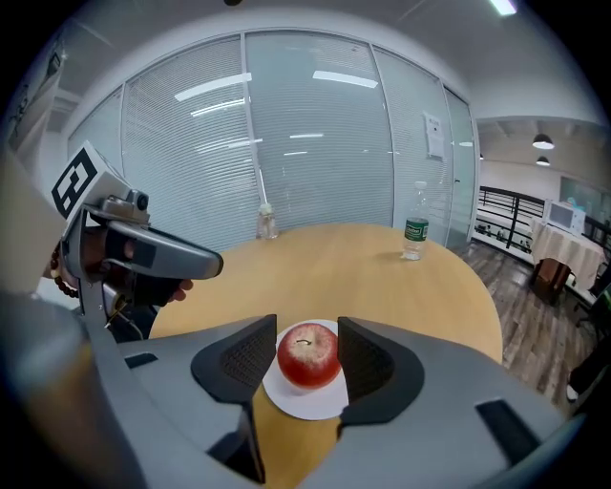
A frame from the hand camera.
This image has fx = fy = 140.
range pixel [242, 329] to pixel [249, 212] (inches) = 37.6
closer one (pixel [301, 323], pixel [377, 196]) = pixel [301, 323]
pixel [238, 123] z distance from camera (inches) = 27.8
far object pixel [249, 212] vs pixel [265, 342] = pixel [249, 212]
